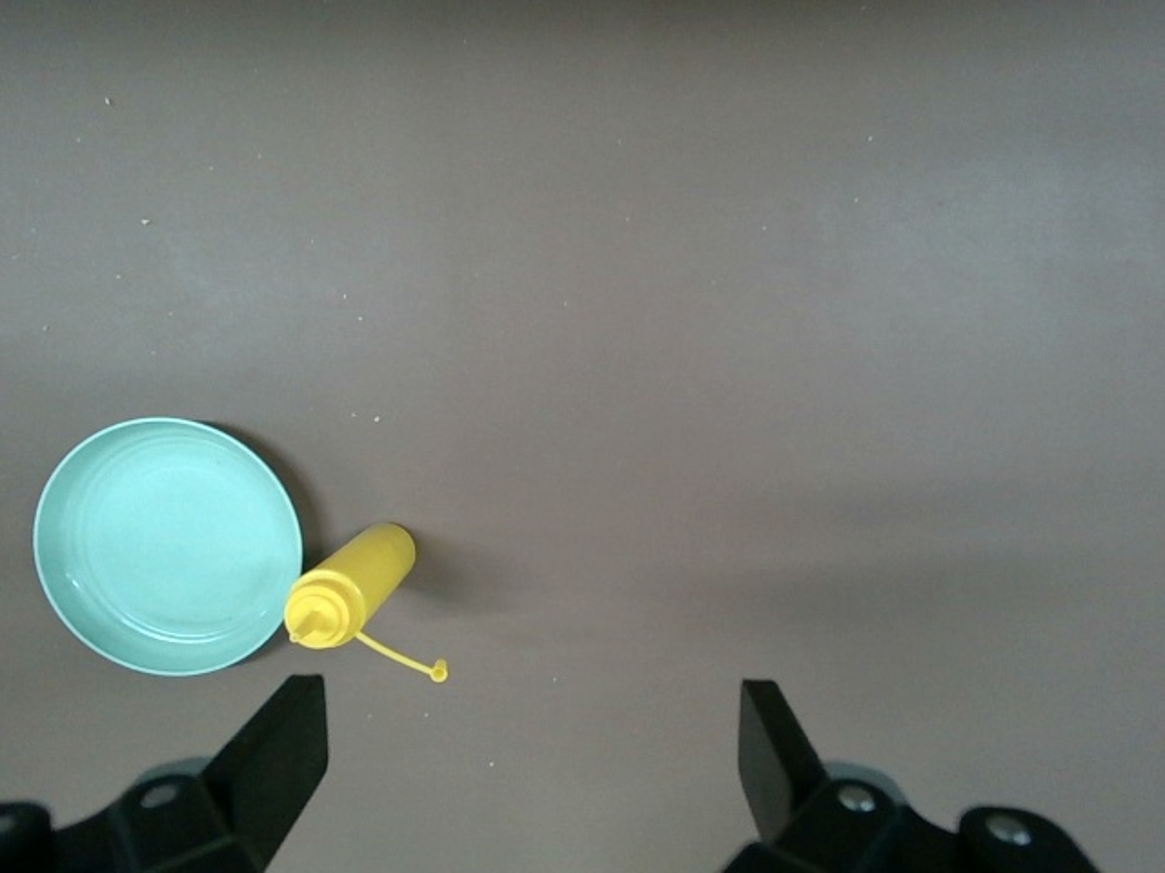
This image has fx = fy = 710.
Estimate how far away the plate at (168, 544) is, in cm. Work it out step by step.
Physical size ≈ 19.6 cm
Edges: (120, 662), (212, 428)
Apparent size = √((212 − 120)² + (662 − 428)²) = 251 px
Distance from the camera = focal length × physical size ÷ apparent size = 710 × 19.6 ÷ 251 = 55.4 cm
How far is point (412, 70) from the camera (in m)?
0.511
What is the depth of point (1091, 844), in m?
0.590
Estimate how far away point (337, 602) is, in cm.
40.2
